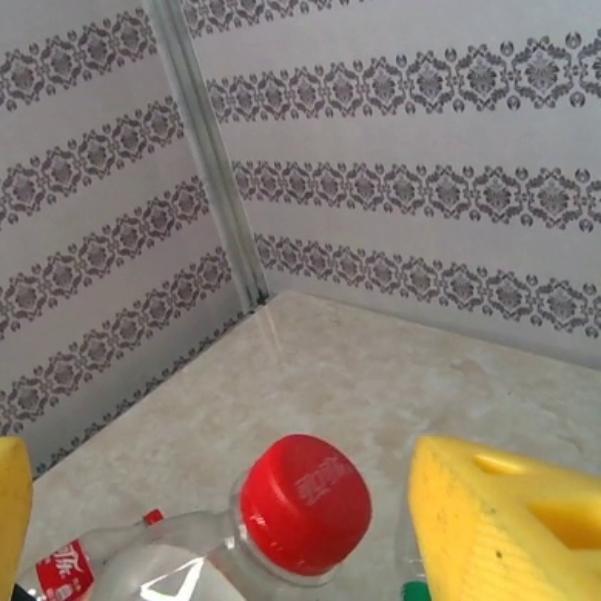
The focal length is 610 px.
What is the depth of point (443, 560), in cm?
8.2
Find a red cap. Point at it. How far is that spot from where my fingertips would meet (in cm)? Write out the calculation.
Where the fingertips would meet: pixel (220, 466), depth ≈ 9.3 cm
Red cap: pixel (305, 509), depth ≈ 13.7 cm
Forward = object depth − fingertip depth = 13.7 − 9.3 = 4.4 cm
Right of the fingertips ≈ 2.0 cm
Down from the fingertips ≈ 2.6 cm
Total distance = √(forward² + right² + down²) = √(4.4² + 2.0² + 2.6²) = 5.5 cm
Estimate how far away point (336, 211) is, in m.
0.870
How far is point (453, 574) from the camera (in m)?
0.079
